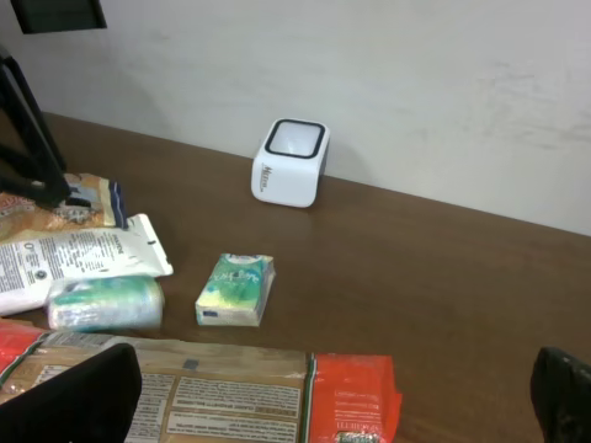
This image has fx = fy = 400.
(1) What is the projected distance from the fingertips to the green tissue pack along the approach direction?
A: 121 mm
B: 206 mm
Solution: B
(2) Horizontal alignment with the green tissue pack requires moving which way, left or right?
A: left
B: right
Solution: A
